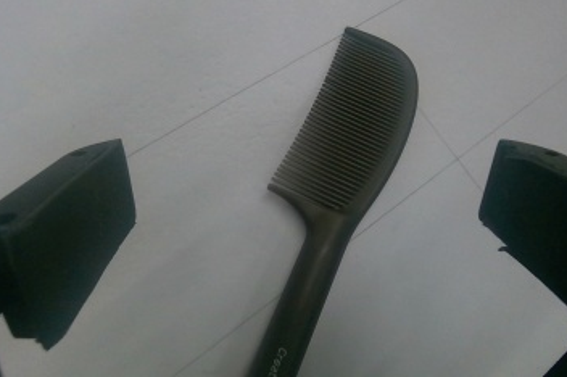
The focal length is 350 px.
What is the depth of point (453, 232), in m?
0.179
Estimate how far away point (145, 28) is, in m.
0.179
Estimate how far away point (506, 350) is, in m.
0.170
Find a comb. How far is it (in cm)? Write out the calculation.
Pixel: (347, 152)
Edges: (269, 185), (355, 226)
Apparent span = √((355 - 269)² + (226 - 185)²) = 95 px
Physical span ≈ 4.4 cm
Depth = focal length · physical span / apparent span = 350 · 4.4 / 95 = 16.2 cm
